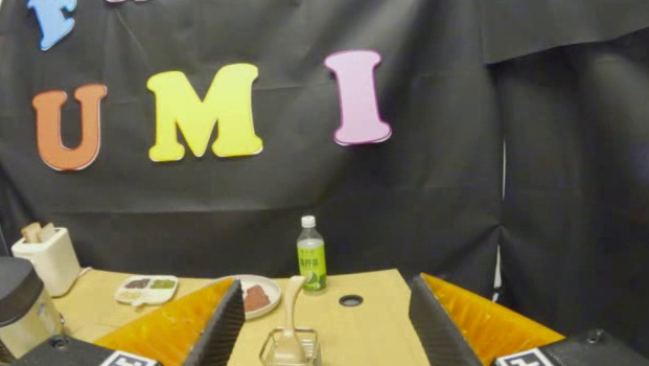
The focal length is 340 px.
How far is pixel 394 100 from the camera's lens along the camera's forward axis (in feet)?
3.22

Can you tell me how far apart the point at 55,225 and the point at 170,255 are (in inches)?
18.89

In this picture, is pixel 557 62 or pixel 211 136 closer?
pixel 557 62

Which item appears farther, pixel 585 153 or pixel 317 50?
pixel 317 50

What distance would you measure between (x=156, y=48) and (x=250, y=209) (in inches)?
26.57

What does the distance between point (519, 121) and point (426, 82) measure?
0.32 m

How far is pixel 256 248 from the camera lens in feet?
3.39

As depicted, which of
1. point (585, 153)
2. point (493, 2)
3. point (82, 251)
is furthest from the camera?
point (82, 251)

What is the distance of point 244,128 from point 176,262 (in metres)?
0.55

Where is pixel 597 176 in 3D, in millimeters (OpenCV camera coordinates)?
(653, 3, 613)

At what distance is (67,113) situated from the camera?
0.92 metres

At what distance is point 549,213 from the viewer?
31.33 inches

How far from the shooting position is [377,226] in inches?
41.04

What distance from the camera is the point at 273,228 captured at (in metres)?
1.03

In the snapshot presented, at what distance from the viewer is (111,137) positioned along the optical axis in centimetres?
94.6

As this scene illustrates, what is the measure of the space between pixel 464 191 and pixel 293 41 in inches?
30.23

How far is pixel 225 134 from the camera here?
1.00 m

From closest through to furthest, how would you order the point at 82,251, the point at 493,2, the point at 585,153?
the point at 585,153 → the point at 493,2 → the point at 82,251

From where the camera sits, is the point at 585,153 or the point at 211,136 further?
the point at 211,136

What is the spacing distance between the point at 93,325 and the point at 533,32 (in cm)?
138.4

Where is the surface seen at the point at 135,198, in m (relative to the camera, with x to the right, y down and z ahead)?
(-0.612, 0.069, 0.976)

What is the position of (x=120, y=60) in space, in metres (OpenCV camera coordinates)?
(-0.686, -0.452, 0.911)

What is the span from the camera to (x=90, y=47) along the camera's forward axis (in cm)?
90.0
